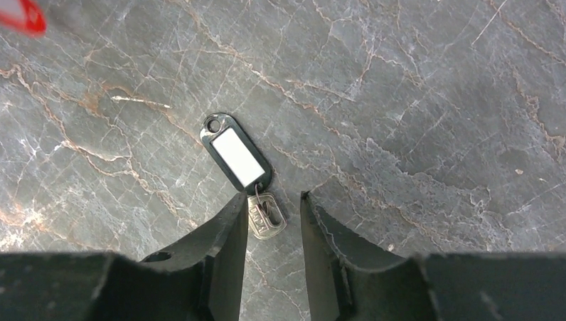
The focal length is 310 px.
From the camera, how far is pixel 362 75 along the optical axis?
155 millimetres

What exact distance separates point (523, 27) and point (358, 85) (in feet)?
0.27

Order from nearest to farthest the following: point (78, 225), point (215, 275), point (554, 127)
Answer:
point (215, 275)
point (554, 127)
point (78, 225)

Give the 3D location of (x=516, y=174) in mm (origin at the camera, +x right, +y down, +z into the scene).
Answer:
(118, 7, 156)

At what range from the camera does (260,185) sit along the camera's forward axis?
16.4 centimetres

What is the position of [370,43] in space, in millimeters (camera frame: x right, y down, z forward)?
(43, -58, 153)

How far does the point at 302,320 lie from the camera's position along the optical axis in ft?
0.57

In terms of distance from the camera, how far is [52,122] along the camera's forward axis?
169 millimetres

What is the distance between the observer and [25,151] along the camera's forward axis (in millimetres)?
172

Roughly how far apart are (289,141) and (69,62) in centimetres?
12.7

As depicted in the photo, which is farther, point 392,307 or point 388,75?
point 388,75

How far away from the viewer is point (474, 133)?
15.5 cm

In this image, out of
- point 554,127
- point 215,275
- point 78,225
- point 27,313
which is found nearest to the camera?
point 27,313

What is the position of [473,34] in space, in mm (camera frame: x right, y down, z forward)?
(92, -60, 149)

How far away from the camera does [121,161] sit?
6.65 inches

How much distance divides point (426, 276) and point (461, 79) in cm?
14.9

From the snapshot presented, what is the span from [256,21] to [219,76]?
0.03 meters

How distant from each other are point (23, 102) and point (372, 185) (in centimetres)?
19.8

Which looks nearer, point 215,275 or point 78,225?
point 215,275

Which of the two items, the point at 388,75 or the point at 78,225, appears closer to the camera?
the point at 388,75

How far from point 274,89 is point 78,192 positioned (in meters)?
0.13

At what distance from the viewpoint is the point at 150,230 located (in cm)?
17.3

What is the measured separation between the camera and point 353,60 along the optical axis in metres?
0.15
